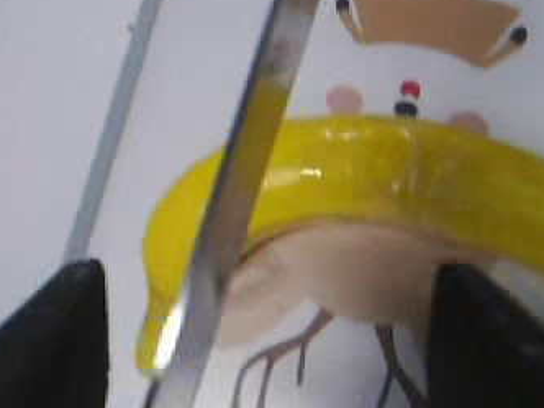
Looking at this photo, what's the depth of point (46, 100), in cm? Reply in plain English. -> Point (46, 100) is at a depth of 31.6 centimeters.
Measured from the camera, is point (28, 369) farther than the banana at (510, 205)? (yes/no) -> No.
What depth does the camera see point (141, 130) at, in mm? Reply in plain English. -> Looking through the camera, point (141, 130) is about 304 millimeters away.
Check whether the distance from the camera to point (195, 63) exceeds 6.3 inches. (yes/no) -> Yes.
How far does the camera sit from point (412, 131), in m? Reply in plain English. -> Along the camera's viewing axis, point (412, 131) is 0.261 meters out.
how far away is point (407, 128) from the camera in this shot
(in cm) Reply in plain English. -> Point (407, 128) sits 26.1 centimeters from the camera.
